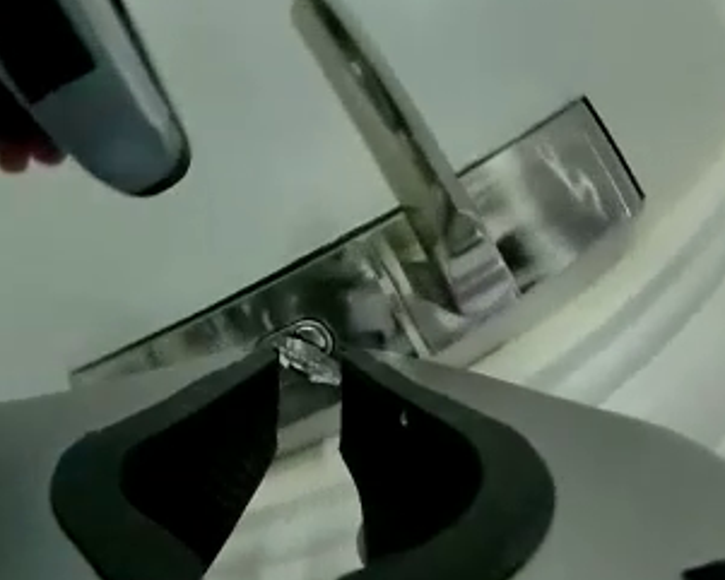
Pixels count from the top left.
In this image, the depth of the key at pixel (x=304, y=347) is roughly 17 cm.
Relative to the camera, pixel (x=152, y=225) sits at a depth of 17 cm.
Pixel (x=198, y=326) has a depth from the camera of 17 cm.
The lever at pixel (x=381, y=121) lies at roughly 10 cm from the camera.
From the key at pixel (x=304, y=347) to the lever at pixel (x=381, y=121) it is 10 cm.
